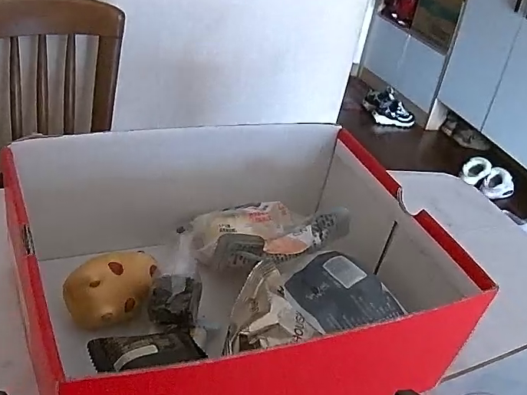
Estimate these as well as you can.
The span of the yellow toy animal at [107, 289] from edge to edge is 6 centimeters.
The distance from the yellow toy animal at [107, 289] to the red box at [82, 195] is 9 centimeters.
